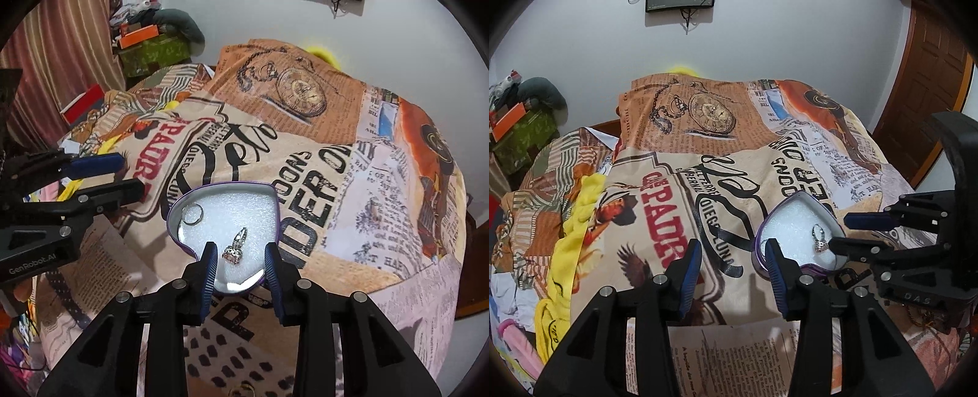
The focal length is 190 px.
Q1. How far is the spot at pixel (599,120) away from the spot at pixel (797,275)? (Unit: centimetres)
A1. Around 154.5 cm

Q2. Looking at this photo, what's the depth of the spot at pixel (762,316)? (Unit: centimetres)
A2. Around 15.1 cm

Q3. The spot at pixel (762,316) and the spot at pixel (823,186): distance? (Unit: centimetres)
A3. Around 19.9 cm

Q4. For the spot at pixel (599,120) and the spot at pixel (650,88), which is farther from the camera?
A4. The spot at pixel (599,120)

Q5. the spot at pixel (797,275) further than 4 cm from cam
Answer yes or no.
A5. Yes

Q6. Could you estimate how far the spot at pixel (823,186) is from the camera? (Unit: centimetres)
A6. Around 25.8 cm

